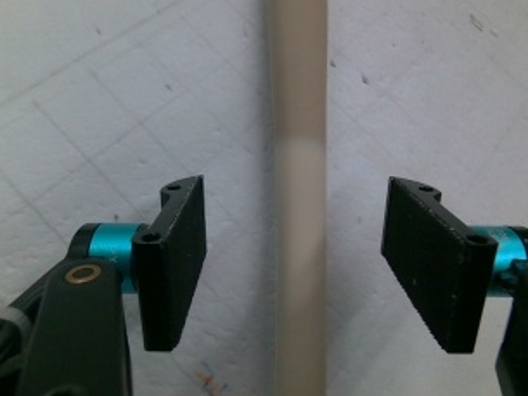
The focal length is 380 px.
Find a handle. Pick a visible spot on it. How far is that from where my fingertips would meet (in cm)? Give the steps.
Where the fingertips would meet: pixel (291, 213), depth ≈ 11.4 cm
Handle: pixel (300, 111), depth ≈ 12.3 cm
Ahead = object depth - fingertip depth = 12.3 - 11.4 = 0.9 cm
Right of the fingertips ≈ 0.4 cm
Down from the fingertips ≈ -3.3 cm
Distance = √(ahead² + right² + down²) = √(0.9² + 0.4² + (-3.3)²) = 3.4 cm
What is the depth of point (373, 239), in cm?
12.6
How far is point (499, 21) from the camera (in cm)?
18.0
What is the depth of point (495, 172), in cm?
14.8
